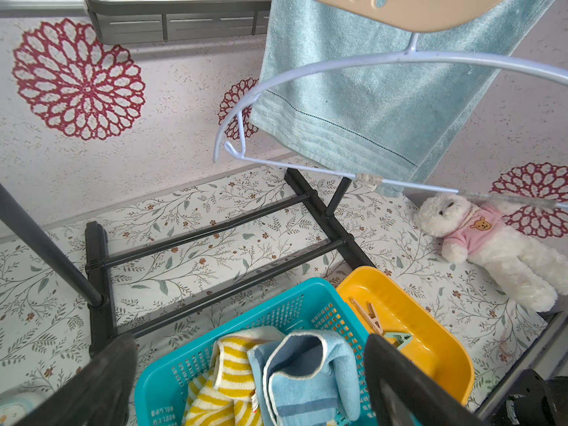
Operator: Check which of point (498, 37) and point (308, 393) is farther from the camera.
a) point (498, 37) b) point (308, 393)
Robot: b
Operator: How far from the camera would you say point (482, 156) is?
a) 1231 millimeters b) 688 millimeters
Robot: b
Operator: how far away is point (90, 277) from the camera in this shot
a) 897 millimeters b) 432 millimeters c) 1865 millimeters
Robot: b
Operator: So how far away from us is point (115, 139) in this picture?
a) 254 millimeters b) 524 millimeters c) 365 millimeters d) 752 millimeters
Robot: b
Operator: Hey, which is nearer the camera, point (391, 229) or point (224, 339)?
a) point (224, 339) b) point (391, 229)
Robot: a
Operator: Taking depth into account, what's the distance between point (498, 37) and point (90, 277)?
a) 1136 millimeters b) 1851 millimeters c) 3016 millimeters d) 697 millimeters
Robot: d
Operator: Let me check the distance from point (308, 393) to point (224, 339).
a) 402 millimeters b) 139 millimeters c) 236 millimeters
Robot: b
